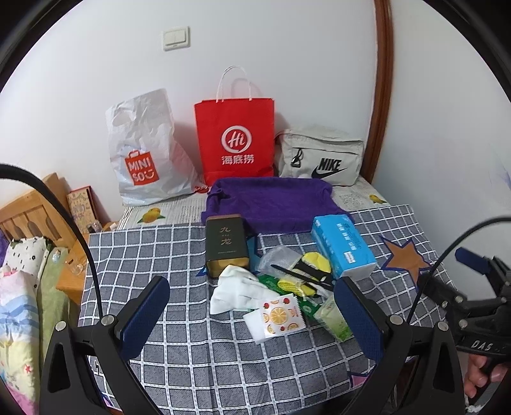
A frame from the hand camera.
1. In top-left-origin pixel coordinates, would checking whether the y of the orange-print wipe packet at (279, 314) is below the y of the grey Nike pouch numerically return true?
no
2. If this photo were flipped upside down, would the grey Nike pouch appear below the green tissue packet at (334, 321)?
yes
